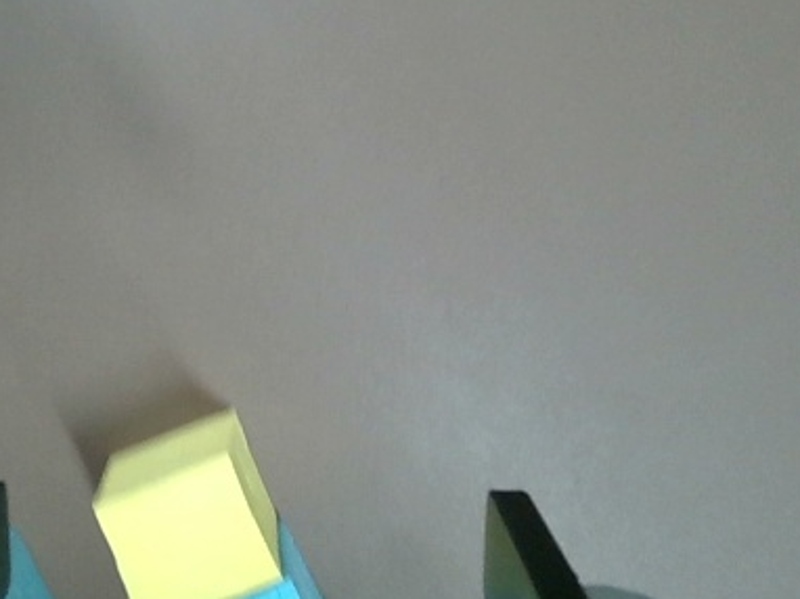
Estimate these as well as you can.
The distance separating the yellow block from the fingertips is 17.6 cm.
